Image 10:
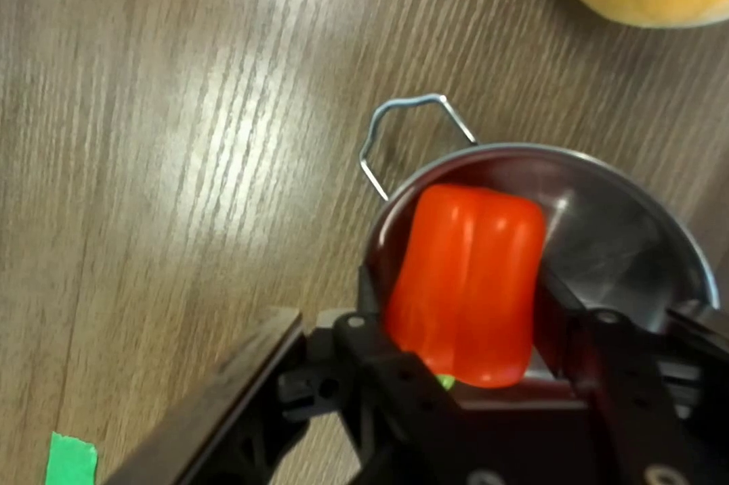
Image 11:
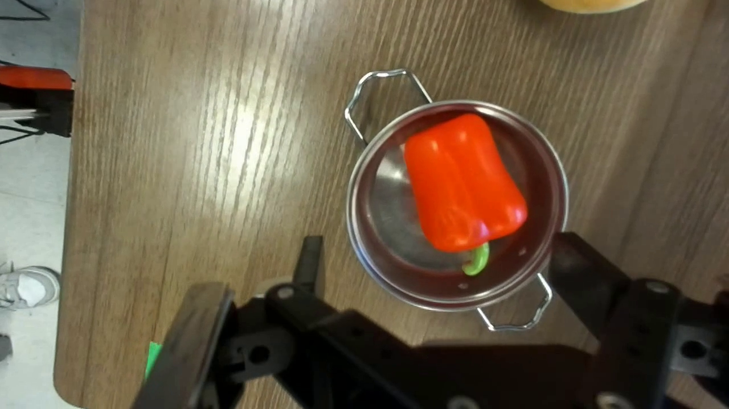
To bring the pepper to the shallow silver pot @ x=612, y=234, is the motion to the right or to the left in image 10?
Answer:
right
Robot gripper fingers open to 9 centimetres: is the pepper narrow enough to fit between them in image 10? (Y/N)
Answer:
Y
